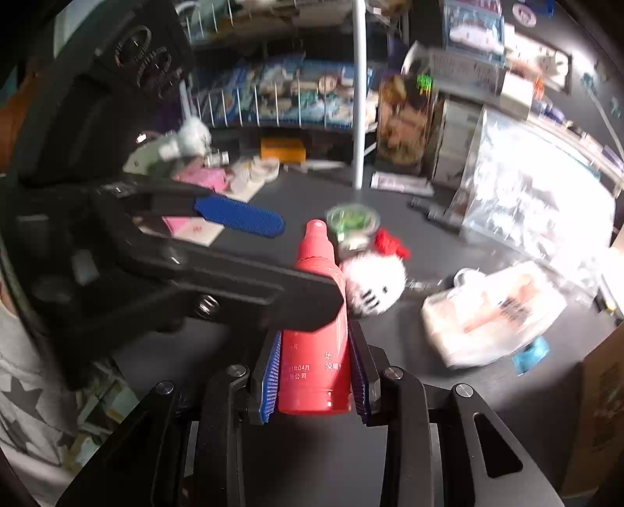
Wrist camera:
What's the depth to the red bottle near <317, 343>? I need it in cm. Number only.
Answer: 9.4
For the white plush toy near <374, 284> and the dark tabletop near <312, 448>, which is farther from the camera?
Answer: white plush toy
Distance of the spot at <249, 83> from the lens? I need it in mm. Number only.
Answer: 294
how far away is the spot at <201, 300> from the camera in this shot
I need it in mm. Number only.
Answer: 49
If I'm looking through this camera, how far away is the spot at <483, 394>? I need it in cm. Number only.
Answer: 11.2
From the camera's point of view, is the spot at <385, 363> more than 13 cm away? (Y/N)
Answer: N.
